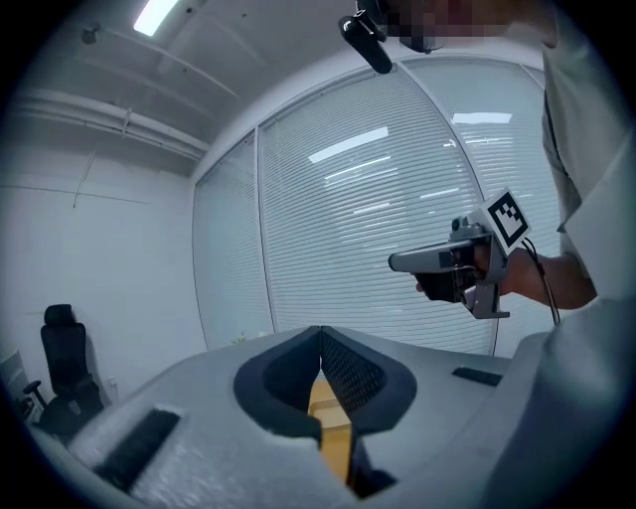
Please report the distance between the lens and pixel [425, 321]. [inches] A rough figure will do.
20 in.
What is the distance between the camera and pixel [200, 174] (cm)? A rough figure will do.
134 cm.
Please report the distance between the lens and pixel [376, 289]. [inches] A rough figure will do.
24 in.
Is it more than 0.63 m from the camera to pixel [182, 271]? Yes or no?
Yes.
